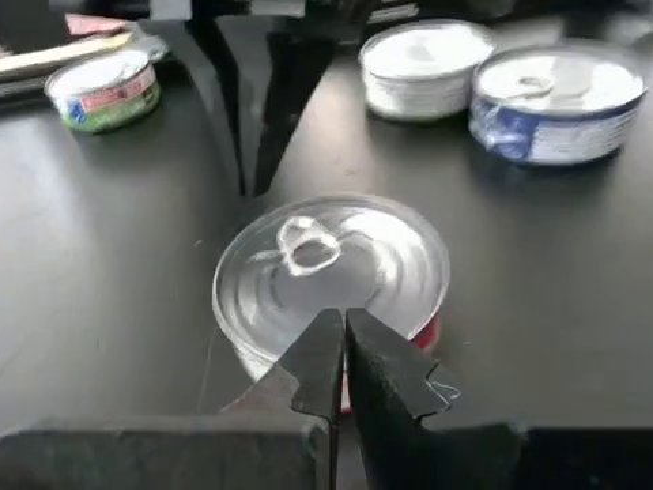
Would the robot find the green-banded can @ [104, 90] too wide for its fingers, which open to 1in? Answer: Yes.
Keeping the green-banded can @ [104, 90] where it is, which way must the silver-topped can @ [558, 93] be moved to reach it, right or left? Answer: left
